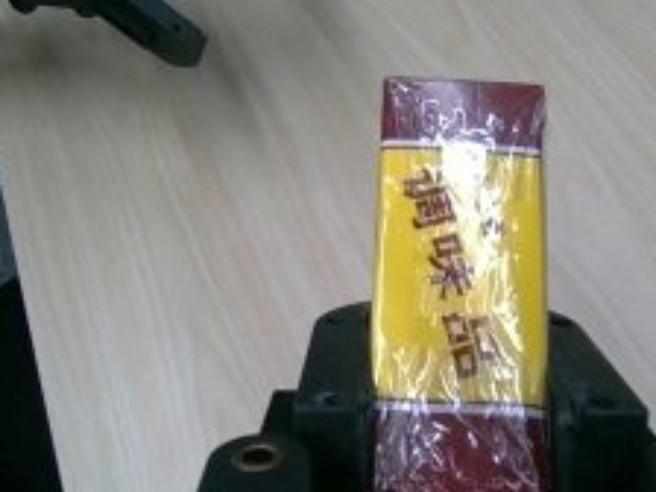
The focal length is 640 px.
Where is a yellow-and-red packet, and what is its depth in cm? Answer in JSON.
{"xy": [458, 329], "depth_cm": 8.7}
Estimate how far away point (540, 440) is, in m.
0.082
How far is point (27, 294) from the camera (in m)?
0.295
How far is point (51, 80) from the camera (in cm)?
36.0
